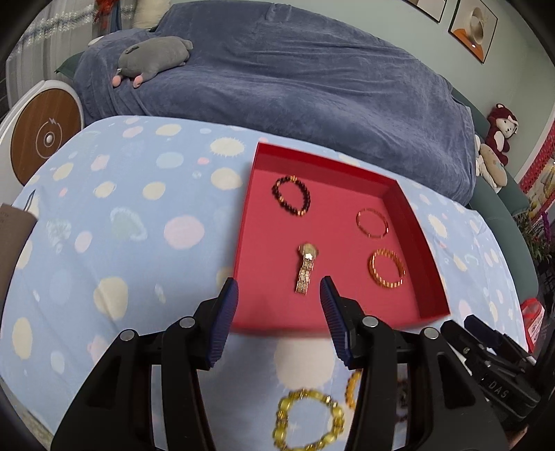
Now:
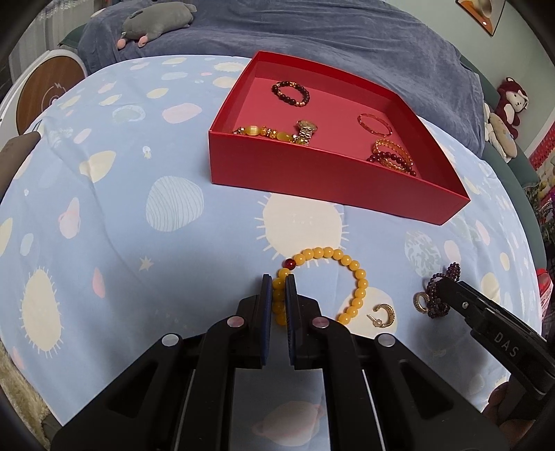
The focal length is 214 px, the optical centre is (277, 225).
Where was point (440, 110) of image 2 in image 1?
[432, 154]
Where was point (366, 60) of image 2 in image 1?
[361, 105]
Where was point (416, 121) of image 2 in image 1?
[412, 220]
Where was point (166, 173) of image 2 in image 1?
hidden
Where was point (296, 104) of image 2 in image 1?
[297, 214]
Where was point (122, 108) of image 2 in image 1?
[120, 210]
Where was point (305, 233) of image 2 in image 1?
[306, 371]
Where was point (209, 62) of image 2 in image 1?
[205, 138]
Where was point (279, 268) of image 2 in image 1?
[287, 399]
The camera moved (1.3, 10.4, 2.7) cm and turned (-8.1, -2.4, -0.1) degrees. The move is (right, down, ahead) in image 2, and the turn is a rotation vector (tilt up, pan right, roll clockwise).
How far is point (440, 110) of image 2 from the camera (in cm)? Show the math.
Same point in image 1: (432, 154)
Lens distortion: too large to triangulate
Depth by eye ≈ 71.3 cm
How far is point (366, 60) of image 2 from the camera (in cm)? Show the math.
Same point in image 1: (361, 105)
Lens distortion: too large to triangulate
Depth by eye ≈ 77.5 cm
